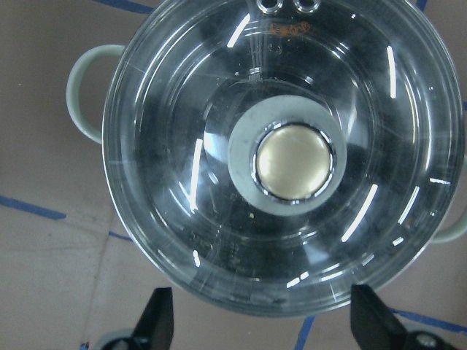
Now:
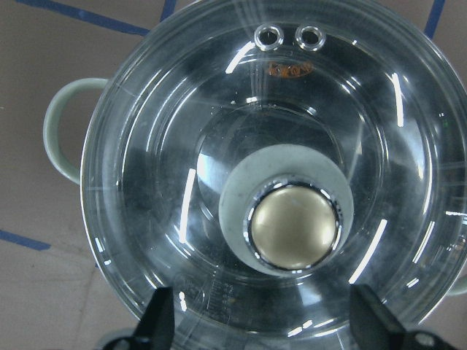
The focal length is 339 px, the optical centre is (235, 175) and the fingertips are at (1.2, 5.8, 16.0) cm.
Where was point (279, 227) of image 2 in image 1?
[281, 161]
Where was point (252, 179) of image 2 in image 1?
[256, 126]
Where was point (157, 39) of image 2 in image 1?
[170, 4]
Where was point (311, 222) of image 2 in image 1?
[309, 155]
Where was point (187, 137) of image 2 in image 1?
[195, 105]
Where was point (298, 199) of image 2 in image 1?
[296, 136]
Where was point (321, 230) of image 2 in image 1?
[317, 163]
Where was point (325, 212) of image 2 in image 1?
[320, 147]
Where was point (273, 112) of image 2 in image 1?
[274, 85]
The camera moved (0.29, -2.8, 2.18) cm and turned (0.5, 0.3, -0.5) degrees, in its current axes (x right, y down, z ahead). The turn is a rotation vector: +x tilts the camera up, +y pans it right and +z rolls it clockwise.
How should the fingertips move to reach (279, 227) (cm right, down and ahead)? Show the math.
Same point in image 1: (281, 161)
Lens distortion: small
With the camera's turn undone = (281, 161) rotated by (-0.5, -0.3, 0.5) degrees = (279, 164)
Shift in y = 164 − 227 = -63 px
Pixels from centre = 164 − 175 = -11 px
Depth = (focal length × move down − pixels from centre × move ahead) ÷ shift = (339 × (-2.8) − (-11) × 2.18) ÷ (-63) = (-949.2 − (-23.98)) ÷ (-63) = -925.22 ÷ (-63) = 14.7 cm
Right of the camera = (x − centre x) × depth ÷ focal length = (279 − 235) × 14.7 ÷ 339 = 1.9 cm
Down from the camera = (y − centre y) × depth ÷ focal length = (227 − 175) × 14.7 ÷ 339 = 2.3 cm
Offset = (right, down, depth) − fingertips = (1.9, 2.3, 14.7) − (1.2, 5.8, 16.0) = (0.7, -3.5, -1.3) cm
Between the fingers? no
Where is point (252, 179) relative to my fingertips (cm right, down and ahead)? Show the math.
Same point in image 1: (256, 126)
Lens distortion: small
With the camera's turn undone = (256, 126) rotated by (-0.5, -0.3, 0.5) degrees = (255, 129)
Shift in y = 129 − 179 = -50 px
Pixels from centre = 129 − 175 = -46 px
Depth = (focal length × move down − pixels from centre × move ahead) ÷ shift = (339 × (-2.8) − (-46) × 2.18) ÷ (-50) = (-949.2 − (-100.28)) ÷ (-50) = -848.92 ÷ (-50) = 17.0 cm
Right of the camera = (x − centre x) × depth ÷ focal length = (252 − 235) × 17.0 ÷ 339 = 0.9 cm
Down from the camera = (y − centre y) × depth ÷ focal length = (179 − 175) × 17.0 ÷ 339 = 0.2 cm
Offset = (right, down, depth) − fingertips = (0.9, 0.2, 17.0) − (1.2, 5.8, 16.0) = (-0.3, -5.6, 1.0) cm
Between the fingers? no
